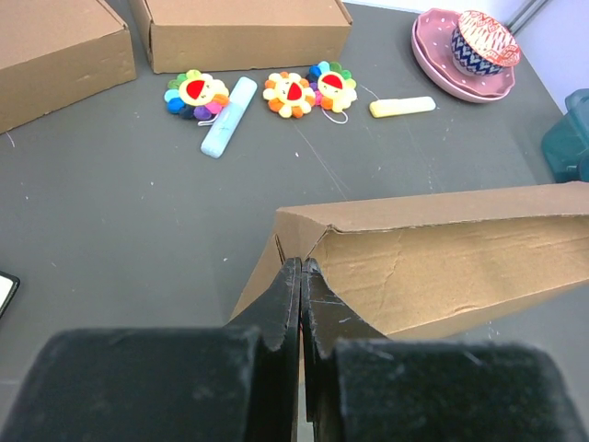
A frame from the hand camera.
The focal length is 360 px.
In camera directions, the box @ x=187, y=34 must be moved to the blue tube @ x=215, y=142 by 3.2 centimetres to the right, 11.8 centimetres down and 0.1 centimetres back.
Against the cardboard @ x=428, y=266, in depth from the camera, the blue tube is farther.
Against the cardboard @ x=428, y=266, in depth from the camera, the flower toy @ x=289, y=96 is farther.
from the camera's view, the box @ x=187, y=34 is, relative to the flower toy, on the left.
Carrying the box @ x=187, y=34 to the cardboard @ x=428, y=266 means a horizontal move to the right in the frame.
